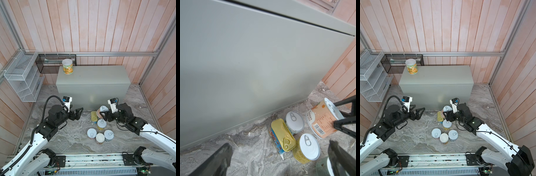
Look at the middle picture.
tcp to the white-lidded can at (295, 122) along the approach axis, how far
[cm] About 21.2 cm
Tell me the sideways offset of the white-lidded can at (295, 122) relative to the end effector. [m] Right: 0.062 m
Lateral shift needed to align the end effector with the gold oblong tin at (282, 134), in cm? Right: 1.5 cm
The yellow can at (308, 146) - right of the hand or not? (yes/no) Yes
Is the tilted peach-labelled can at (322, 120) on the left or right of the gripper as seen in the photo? Right
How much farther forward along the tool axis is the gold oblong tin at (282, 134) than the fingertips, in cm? About 17.4 cm
